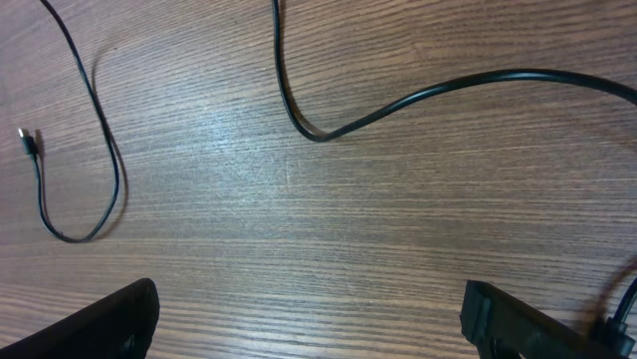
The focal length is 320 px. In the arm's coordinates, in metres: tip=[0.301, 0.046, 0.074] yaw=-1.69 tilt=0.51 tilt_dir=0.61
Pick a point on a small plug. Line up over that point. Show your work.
Small plug: pixel (27, 140)
Spot straight below the gripper: (371, 235)
Error right in the image ~ -0.307 m
Error up in the image ~ 0.058 m
Image right, in the arm's axes = (cos(yaw), sin(yaw)) = (cos(-1.69), sin(-1.69)) = (-0.119, -0.993)
Image up, in the arm's axes = (-sin(yaw), cos(yaw)) = (0.993, -0.119)
Move = error right * image right + error up * image up = -0.307 * (-0.119, -0.993) + 0.058 * (0.993, -0.119) = (0.094, 0.298) m
New position = tip + move = (0.301, 0.046) + (0.094, 0.298) = (0.395, 0.344) m
Distance to move = sqrt(0.094**2 + 0.298**2) = 0.312 m
Already lined up (within 0.02 m)? 0.312 >= 0.02, so no
